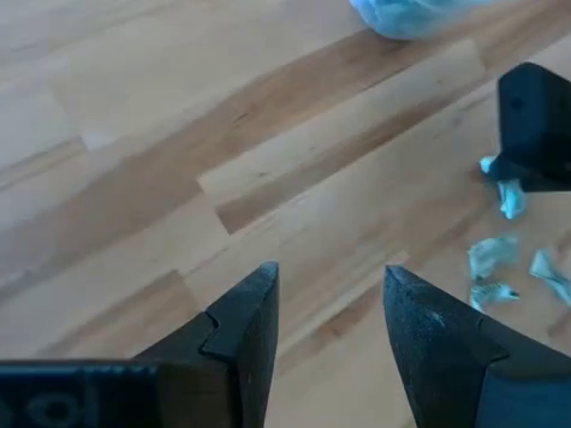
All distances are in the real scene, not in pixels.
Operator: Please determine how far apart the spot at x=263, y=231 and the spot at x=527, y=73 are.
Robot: 193 millimeters.
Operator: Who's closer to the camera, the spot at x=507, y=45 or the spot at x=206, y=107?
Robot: The spot at x=206, y=107.
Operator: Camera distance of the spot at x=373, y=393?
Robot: 285 millimeters.
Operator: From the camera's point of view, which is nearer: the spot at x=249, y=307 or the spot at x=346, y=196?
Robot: The spot at x=249, y=307.
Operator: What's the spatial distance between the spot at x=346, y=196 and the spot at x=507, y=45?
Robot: 231 millimeters.
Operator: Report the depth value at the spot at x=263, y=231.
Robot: 272 millimeters.
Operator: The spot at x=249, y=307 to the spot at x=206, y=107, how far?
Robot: 216 millimeters.
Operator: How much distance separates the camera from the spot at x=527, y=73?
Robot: 229 millimeters.
